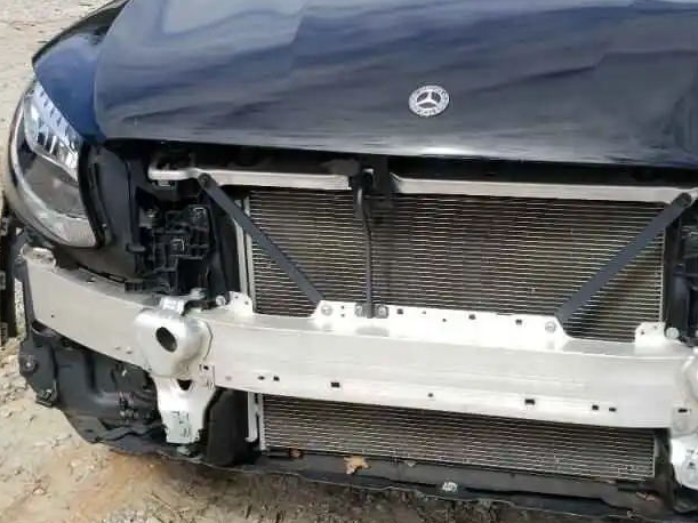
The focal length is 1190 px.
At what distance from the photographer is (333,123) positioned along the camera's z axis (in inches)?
85.9

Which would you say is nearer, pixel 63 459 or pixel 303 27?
pixel 303 27

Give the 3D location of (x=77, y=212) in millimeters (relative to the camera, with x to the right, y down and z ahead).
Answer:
(-552, -100, 2496)

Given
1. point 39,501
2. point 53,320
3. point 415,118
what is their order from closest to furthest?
1. point 415,118
2. point 53,320
3. point 39,501

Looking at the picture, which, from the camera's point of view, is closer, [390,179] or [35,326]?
[390,179]

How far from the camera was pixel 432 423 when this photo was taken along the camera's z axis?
2431 mm

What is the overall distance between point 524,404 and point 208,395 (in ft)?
2.15

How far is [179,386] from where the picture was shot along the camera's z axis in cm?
246

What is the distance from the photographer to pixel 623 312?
2.22 m

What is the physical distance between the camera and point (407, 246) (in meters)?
2.29

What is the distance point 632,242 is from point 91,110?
1096 mm

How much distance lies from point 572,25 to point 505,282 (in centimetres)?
52

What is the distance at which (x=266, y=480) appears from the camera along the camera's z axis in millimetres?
3108

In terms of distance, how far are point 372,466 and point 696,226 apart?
86 cm

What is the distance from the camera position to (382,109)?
2.18 meters

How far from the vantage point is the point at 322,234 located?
235 centimetres

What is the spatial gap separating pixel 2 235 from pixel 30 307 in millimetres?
226

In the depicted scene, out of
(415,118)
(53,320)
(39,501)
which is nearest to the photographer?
(415,118)

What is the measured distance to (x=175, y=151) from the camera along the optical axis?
7.75 ft

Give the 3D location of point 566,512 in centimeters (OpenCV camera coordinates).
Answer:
(43, 50, 234)

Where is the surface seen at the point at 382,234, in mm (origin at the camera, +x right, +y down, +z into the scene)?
(65, -52, 2301)

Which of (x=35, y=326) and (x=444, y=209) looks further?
(x=35, y=326)

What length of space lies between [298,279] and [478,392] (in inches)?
16.6
